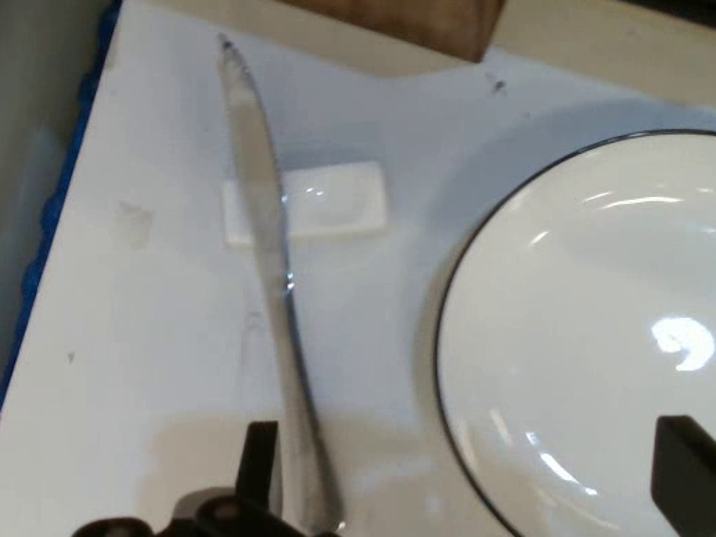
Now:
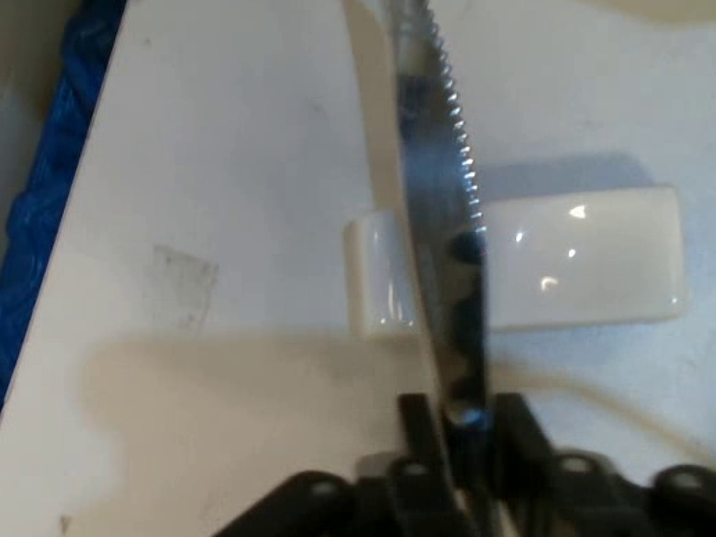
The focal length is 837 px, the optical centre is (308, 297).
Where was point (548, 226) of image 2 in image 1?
[316, 183]
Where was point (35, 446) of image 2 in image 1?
[53, 316]
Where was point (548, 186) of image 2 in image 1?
[327, 165]
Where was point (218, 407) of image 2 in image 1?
[153, 291]
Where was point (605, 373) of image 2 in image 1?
[356, 264]
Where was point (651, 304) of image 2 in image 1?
[366, 221]
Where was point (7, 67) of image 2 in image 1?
[40, 109]
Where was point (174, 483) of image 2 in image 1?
[129, 333]
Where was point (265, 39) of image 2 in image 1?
[178, 89]
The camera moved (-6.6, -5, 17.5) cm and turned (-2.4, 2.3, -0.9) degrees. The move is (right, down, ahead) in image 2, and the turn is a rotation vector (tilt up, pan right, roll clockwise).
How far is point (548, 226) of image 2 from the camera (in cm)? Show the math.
Match in image 1: (316, 183)
Lens distortion: small
With the camera's turn undone = (316, 183) rotated by (2.4, -2.3, 0.9) degrees = (284, 147)
Parallax in x = 284 − 548 = -264 px
Pixels from centre = 284 − 308 = -24 px
Depth = (focal length × move right − pixels from centre × move ahead) ÷ parallax = (837 × (-6.6) − (-24) × 17.5) ÷ (-264) = (-5524.2 − (-420)) ÷ (-264) = -5104.2 ÷ (-264) = 19.3 cm
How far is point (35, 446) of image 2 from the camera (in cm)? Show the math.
Match in image 1: (53, 316)
Lens distortion: small
With the camera's turn undone = (53, 316) rotated by (2.4, -2.3, 0.9) degrees = (16, 277)
Parallax in y = 277 − 446 = -169 px
Pixels from centre = 277 − 297 = -20 px
Depth = (focal length × move down − pixels from centre × move ahead) ÷ parallax = (837 × (-5) − (-20) × 17.5) ÷ (-169) = (-4185 − (-350)) ÷ (-169) = -3835 ÷ (-169) = 22.7 cm
